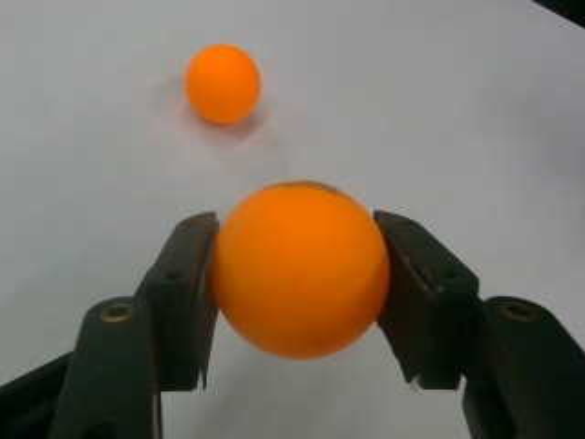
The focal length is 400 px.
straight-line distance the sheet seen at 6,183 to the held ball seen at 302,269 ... 0.167 m
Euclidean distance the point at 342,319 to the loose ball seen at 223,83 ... 0.152 m
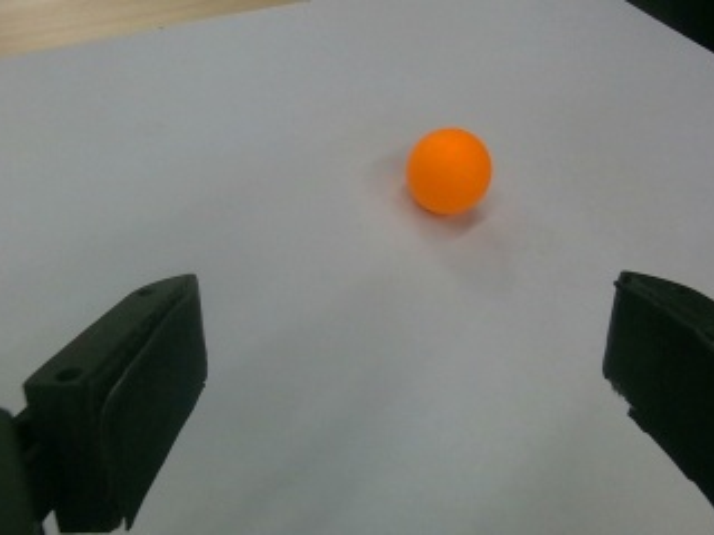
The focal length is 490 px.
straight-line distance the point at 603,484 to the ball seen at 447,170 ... 0.138 m
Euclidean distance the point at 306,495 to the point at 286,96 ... 0.206 m
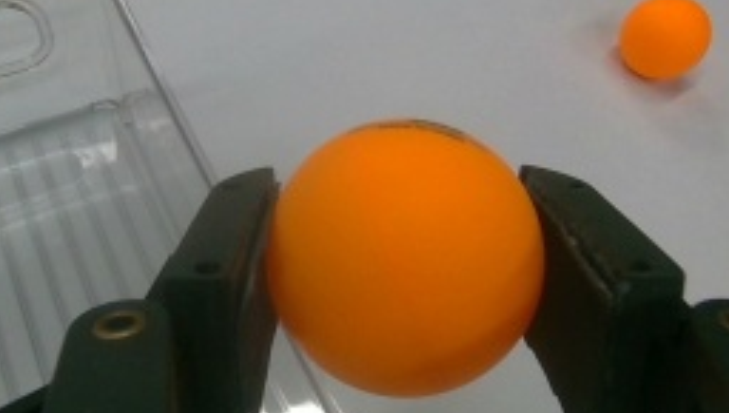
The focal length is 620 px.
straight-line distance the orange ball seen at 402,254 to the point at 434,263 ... 0.004 m
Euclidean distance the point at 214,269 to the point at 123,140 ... 0.189 m
